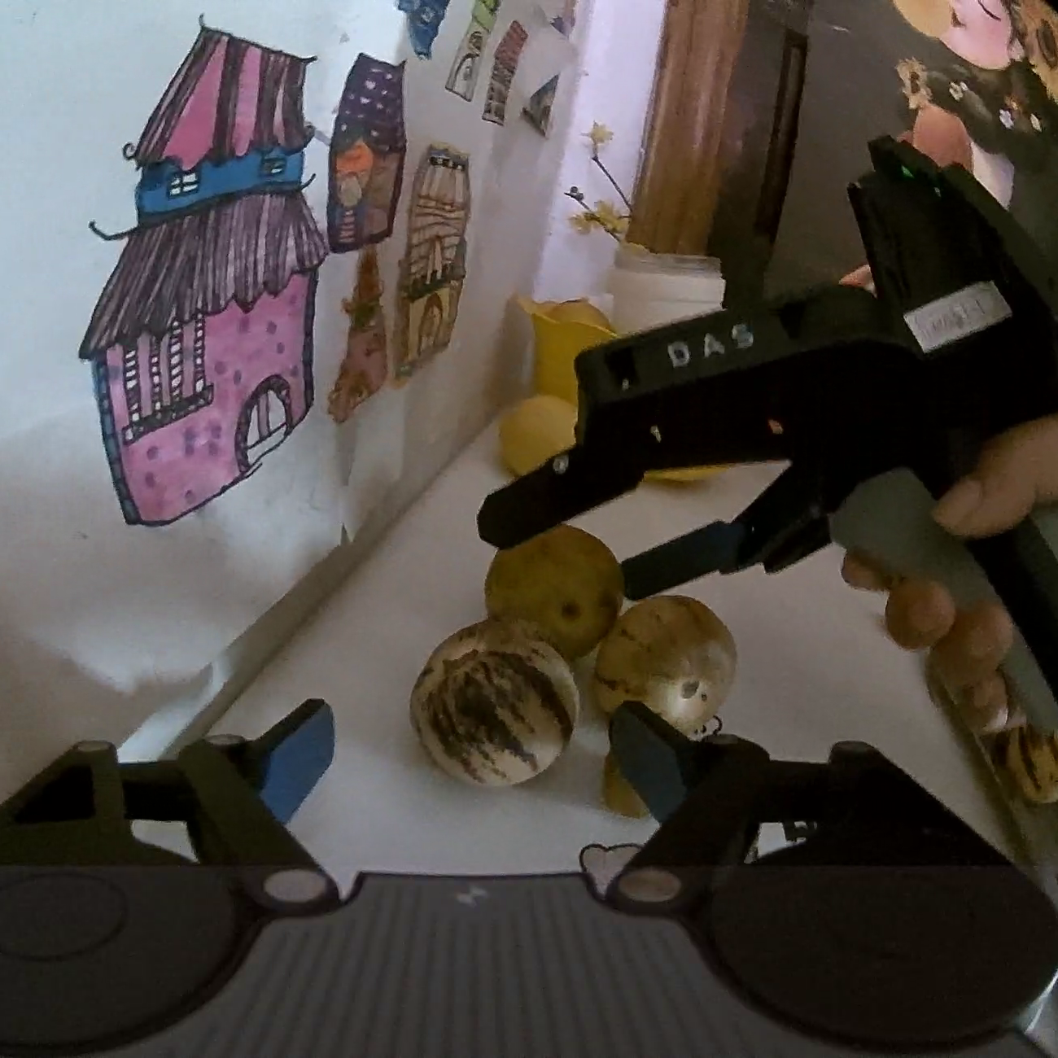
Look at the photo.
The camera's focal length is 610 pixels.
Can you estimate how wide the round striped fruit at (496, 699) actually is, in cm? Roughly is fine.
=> 4cm.
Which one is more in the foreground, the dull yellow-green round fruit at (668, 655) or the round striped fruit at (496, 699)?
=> The round striped fruit.
